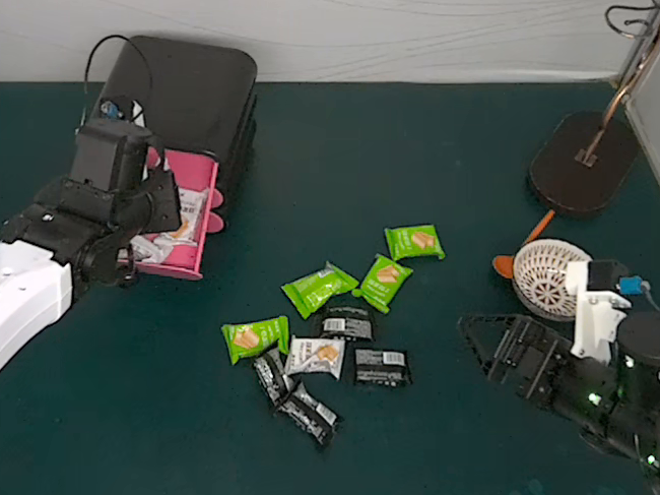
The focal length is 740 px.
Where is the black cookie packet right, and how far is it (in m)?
(383, 367), 0.914 m
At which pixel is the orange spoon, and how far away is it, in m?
(503, 265), 1.005 m
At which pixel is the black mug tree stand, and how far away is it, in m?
(586, 164), 1.123 m
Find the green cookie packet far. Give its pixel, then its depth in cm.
(407, 242), 103.6 cm
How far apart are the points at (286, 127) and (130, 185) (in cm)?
51.9
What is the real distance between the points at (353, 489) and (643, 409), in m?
0.375
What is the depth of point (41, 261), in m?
0.571
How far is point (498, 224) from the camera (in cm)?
105.9
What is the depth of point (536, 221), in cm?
107.1
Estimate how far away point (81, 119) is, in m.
0.655
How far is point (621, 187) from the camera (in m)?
1.087
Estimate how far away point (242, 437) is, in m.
0.895
